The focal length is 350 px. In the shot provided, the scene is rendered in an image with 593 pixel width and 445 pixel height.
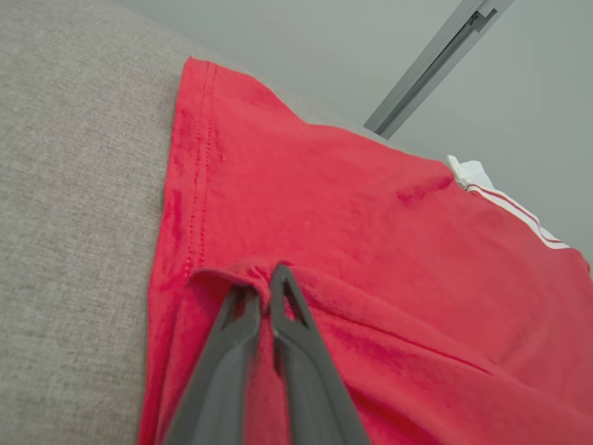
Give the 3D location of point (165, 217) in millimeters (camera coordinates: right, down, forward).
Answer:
(-49, -2, 129)

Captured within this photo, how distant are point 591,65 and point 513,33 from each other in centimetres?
15.4

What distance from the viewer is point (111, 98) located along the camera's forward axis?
16.3 centimetres

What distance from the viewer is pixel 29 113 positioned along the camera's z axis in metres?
0.131

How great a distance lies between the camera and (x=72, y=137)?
135 mm

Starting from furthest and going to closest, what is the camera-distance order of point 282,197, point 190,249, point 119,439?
point 282,197 > point 190,249 > point 119,439

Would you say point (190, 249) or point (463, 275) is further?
point (463, 275)

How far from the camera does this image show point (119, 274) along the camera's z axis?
0.109 meters

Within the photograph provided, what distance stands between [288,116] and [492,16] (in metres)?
0.487

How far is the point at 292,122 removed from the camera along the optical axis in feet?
0.691

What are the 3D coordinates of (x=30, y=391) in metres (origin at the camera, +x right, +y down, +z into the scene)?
(-0.065, 0.041, 0.079)

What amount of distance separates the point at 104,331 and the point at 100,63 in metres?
0.149

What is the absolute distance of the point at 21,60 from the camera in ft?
0.488

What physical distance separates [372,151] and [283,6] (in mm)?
358

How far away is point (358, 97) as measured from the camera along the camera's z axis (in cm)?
59.9

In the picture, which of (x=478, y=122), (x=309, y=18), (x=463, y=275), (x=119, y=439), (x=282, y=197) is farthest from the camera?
(x=478, y=122)

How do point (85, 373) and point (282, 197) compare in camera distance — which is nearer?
point (85, 373)

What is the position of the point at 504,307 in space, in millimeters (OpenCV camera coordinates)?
(116, 48, 204)

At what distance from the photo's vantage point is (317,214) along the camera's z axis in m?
0.171

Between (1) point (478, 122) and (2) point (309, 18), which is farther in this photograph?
(1) point (478, 122)

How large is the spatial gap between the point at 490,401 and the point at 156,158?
0.549 ft

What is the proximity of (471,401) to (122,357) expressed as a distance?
0.124m

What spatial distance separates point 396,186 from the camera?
21.7 centimetres
